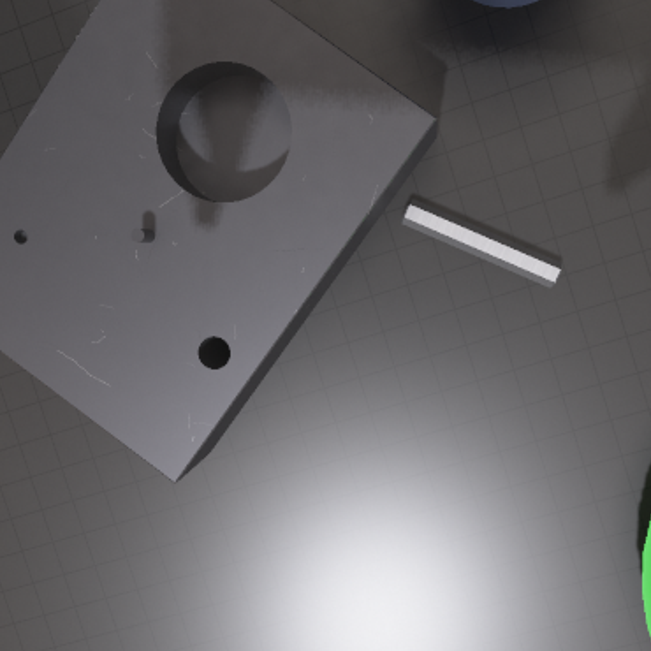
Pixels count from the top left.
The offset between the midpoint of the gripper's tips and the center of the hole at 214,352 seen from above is 0.06 m.
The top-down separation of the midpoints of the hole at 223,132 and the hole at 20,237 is 0.07 m.
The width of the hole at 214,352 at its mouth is 0.01 m.
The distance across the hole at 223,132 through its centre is 0.04 m.
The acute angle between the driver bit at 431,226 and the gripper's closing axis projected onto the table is 23°.
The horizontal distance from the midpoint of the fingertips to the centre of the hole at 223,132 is 0.11 m.
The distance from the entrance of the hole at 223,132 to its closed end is 0.02 m.
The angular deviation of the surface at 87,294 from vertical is 90°.
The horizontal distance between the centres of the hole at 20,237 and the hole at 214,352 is 0.07 m.
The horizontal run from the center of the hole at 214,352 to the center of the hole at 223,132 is 0.07 m.
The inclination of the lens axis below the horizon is 81°.
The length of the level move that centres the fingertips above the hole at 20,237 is 0.13 m.
